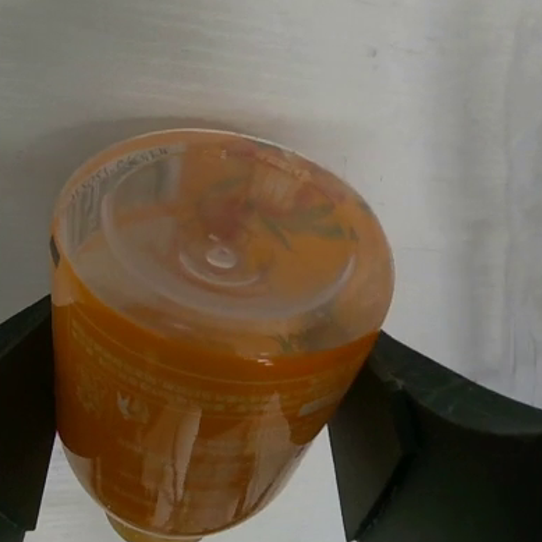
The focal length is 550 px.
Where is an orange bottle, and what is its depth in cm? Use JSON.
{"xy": [222, 268], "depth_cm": 10.2}
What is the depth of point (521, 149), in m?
0.156
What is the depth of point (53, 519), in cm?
22.0
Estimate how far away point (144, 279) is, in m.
0.094
